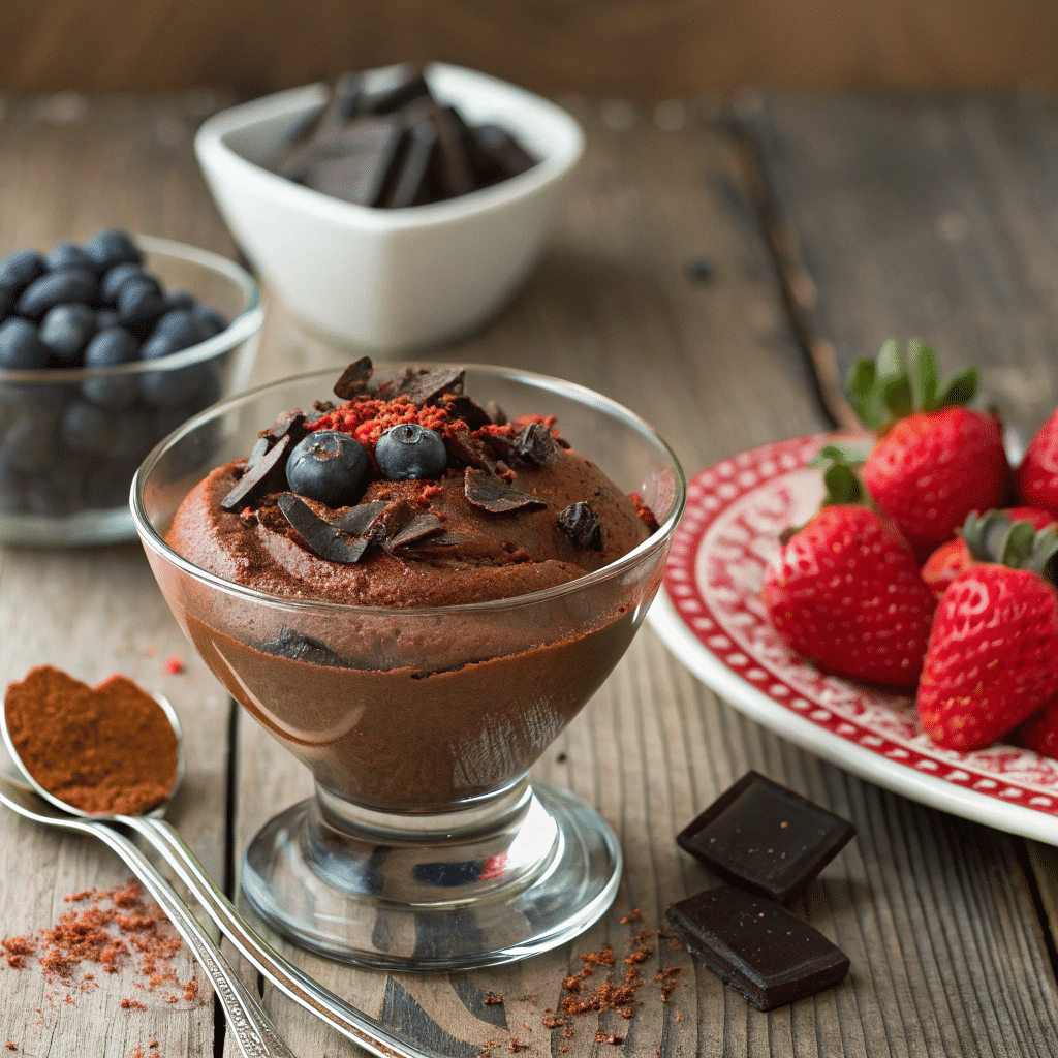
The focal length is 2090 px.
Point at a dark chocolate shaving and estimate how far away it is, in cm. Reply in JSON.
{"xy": [320, 532], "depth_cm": 33.7}
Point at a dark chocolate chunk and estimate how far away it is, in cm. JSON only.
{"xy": [756, 946], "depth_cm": 34.7}
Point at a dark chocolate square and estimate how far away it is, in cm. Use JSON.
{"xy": [765, 837], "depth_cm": 37.0}
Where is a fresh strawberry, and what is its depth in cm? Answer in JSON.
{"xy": [926, 444], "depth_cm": 42.7}
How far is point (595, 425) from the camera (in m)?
0.396
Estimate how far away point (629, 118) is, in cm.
75.2
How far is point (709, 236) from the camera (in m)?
0.653
